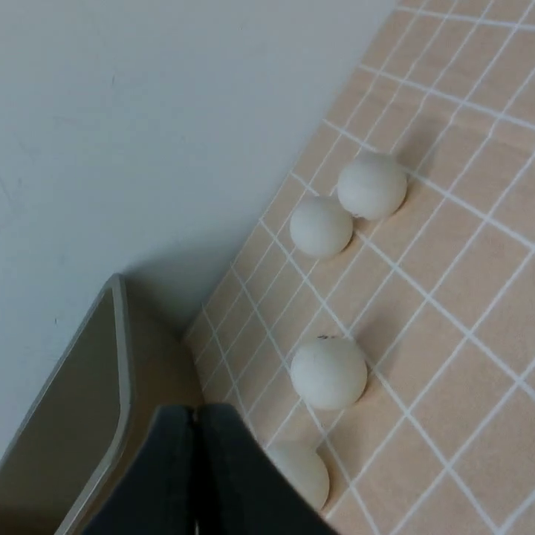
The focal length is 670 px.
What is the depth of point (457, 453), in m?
0.29
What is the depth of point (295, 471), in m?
0.34
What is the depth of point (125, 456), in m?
0.41
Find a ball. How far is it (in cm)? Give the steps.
Position in the image: (372, 179)
Opposite edges: (339, 179), (406, 192)
Apparent span = √((406 − 339)² + (192 − 179)²) = 68 px
True span ≈ 3.9 cm
Depth = focal length × true span / apparent span = 670 × 3.9 / 68 = 38.4 cm
